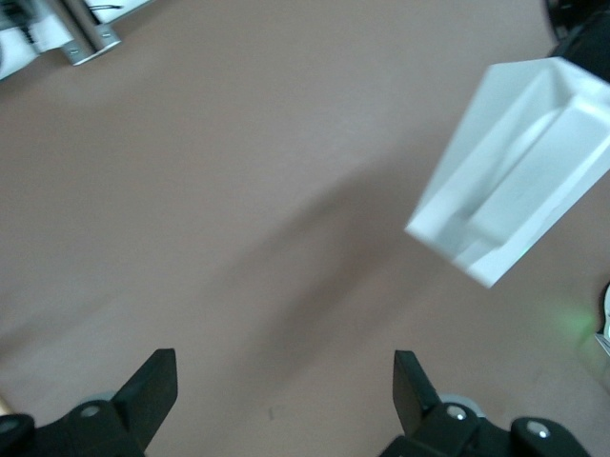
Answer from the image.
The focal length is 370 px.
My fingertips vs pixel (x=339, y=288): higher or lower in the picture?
lower
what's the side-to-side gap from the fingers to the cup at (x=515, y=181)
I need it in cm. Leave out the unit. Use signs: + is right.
+15
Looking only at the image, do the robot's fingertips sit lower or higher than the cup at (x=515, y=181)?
lower
